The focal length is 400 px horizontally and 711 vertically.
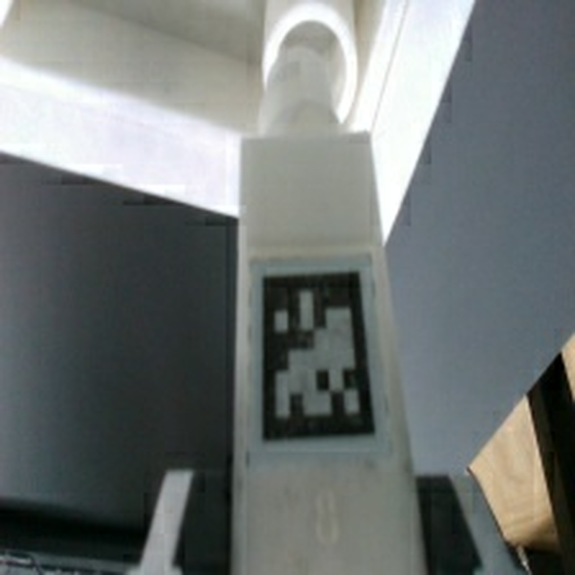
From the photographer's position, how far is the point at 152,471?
1.167 ft

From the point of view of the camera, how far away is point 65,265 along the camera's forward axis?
0.756 ft

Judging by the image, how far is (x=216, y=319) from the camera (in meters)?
0.254

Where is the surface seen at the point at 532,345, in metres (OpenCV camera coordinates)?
(0.157, 0.023, 0.266)

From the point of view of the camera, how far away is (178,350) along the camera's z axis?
10.62 inches

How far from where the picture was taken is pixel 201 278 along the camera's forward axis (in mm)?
236

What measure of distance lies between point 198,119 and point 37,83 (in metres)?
0.057

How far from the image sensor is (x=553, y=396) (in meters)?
0.677

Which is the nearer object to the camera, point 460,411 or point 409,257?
point 409,257

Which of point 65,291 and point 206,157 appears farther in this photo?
point 65,291

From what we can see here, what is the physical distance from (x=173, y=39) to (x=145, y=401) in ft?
0.600

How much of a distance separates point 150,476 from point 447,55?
0.318 m

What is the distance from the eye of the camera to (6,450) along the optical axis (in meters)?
0.340

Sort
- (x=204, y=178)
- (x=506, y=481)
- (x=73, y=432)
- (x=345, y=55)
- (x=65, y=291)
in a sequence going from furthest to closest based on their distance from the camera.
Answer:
1. (x=506, y=481)
2. (x=73, y=432)
3. (x=65, y=291)
4. (x=204, y=178)
5. (x=345, y=55)

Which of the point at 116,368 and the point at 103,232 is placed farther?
the point at 116,368

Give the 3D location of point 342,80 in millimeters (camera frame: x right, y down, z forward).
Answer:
(19, -41, 147)

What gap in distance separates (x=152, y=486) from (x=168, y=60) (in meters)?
0.275

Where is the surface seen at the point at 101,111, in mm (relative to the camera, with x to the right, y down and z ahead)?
(-70, -35, 149)

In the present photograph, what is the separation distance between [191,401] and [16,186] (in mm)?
140

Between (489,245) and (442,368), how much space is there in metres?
0.072

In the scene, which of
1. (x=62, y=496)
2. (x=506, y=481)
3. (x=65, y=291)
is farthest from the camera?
(x=506, y=481)

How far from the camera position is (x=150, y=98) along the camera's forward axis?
0.148 m

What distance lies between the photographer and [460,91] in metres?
0.178
